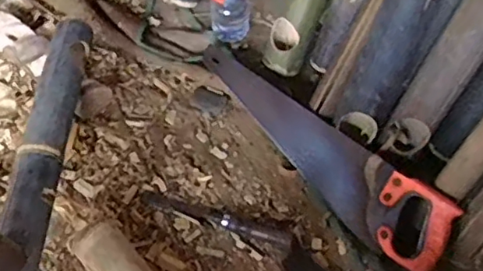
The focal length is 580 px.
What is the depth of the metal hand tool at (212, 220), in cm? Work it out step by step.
Edge pixels: (143, 196), (296, 242)
True size across the view: about 24.0 cm
Apparent size = sqrt((296 - 143)^2 + (242 - 196)^2) = 160 px
Distance from the camera = focal length * true size / apparent size = 580 * 24.0 / 160 = 87.0 cm
